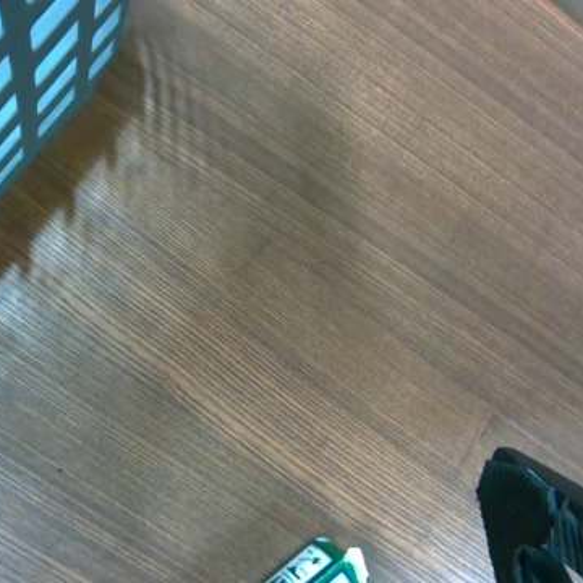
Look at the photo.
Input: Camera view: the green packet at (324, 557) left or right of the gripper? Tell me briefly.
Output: right
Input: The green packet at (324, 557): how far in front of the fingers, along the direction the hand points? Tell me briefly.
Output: Close to 9.5 centimetres.
